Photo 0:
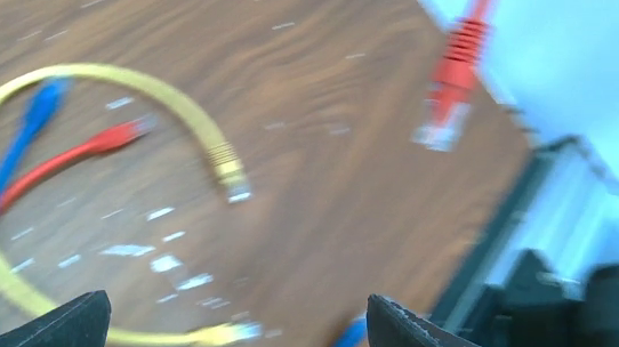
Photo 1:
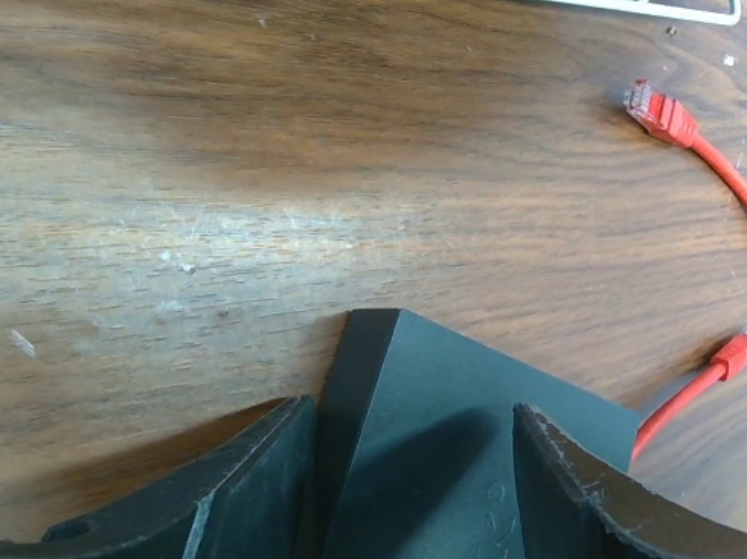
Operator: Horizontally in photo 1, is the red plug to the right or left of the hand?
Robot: right
